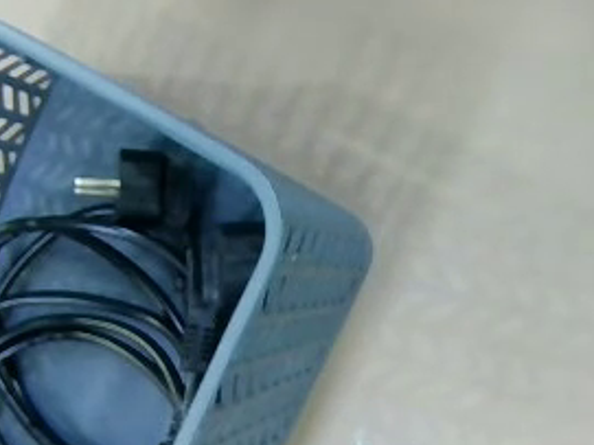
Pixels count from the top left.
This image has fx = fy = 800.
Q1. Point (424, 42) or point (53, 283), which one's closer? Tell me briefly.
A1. Going with point (424, 42).

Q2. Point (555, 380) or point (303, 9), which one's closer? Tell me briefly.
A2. Going with point (555, 380).

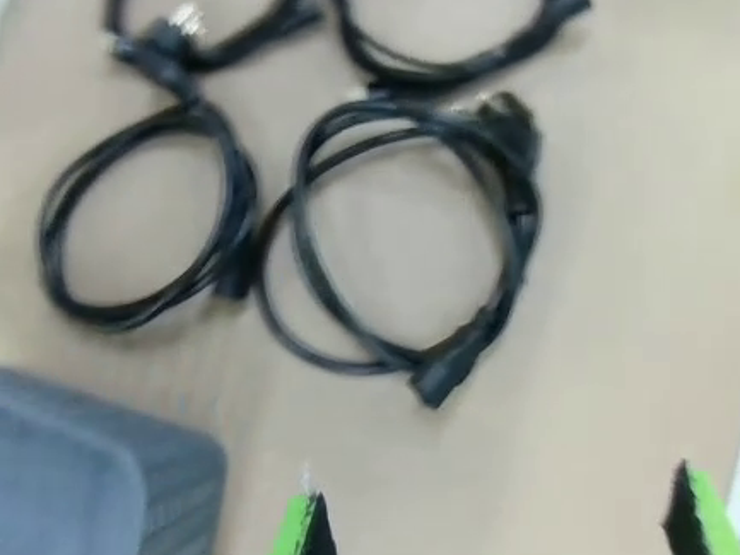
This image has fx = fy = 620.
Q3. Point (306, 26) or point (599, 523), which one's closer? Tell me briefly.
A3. Going with point (599, 523).

